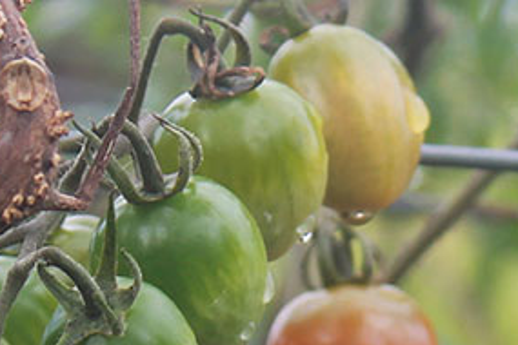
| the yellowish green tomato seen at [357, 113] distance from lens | 432mm. |
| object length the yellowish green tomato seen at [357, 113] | 37mm. |
